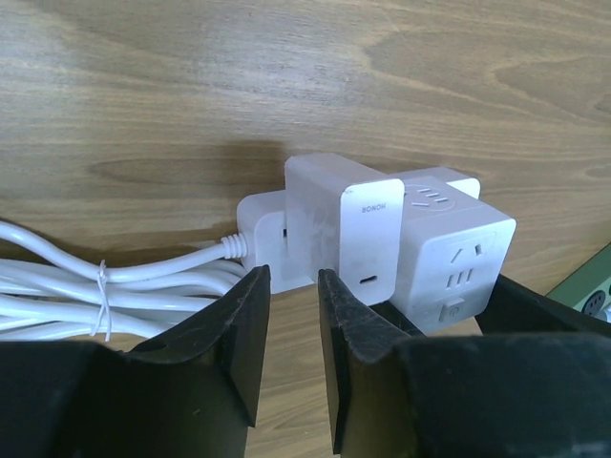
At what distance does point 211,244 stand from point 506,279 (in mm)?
161

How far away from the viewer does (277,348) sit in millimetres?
267

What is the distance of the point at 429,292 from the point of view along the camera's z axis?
168 millimetres

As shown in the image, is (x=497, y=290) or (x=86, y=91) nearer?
(x=86, y=91)

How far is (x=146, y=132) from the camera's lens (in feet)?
0.580

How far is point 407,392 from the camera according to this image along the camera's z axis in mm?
36

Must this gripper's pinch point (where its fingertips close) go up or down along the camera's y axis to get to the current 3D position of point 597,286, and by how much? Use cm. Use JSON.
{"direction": "down", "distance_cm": 3.9}

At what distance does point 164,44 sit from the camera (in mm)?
166

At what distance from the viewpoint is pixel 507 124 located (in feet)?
0.914

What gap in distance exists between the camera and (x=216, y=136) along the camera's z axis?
0.192 meters

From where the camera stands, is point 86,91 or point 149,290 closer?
point 86,91

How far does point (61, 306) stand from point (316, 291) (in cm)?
15.2

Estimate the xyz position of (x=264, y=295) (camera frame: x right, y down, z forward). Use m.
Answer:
(-0.016, 0.023, 0.139)

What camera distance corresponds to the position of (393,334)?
0.270 feet

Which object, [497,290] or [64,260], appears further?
[497,290]

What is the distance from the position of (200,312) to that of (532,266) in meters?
0.374

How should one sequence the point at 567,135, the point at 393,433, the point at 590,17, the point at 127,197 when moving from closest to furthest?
the point at 393,433 < the point at 127,197 < the point at 590,17 < the point at 567,135

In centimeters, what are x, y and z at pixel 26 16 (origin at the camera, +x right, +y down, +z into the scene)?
(-10.9, -8.4, 14.3)

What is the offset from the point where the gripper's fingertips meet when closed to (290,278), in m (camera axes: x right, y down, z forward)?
(-0.004, 0.008, 0.059)

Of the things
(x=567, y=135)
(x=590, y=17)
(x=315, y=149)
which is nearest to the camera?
(x=315, y=149)

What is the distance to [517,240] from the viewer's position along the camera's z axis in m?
0.343

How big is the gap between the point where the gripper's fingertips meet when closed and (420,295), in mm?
59

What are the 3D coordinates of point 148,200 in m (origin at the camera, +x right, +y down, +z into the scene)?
(-0.081, -0.017, 0.189)

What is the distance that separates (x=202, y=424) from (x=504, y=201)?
1.032ft

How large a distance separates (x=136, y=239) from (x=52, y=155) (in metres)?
0.054

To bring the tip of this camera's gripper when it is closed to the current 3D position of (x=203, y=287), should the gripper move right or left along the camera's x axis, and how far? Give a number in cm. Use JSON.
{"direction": "left", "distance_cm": 5.0}

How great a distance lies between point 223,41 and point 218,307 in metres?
0.135
